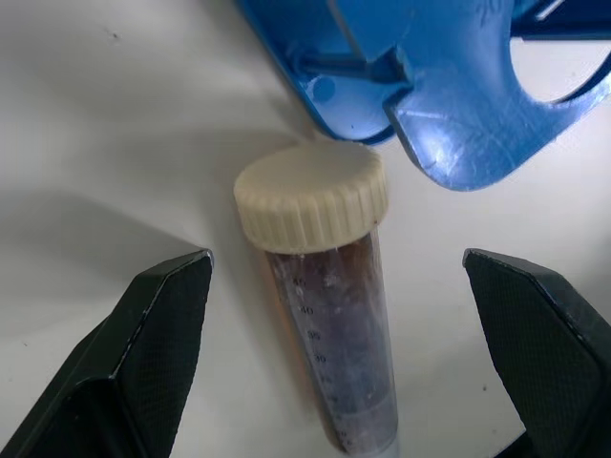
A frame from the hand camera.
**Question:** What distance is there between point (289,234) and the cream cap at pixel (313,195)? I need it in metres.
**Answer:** 0.010m.

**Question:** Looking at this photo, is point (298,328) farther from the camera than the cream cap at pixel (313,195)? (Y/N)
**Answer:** Y.

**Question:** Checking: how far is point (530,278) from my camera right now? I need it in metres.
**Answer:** 0.074m.

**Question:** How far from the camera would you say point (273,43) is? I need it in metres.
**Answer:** 0.087m.

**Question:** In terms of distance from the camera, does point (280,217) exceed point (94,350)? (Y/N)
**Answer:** Y.

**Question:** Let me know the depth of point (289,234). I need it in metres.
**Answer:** 0.083m.

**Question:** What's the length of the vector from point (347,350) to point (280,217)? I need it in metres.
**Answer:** 0.046m.

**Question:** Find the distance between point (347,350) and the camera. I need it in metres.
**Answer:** 0.103m.

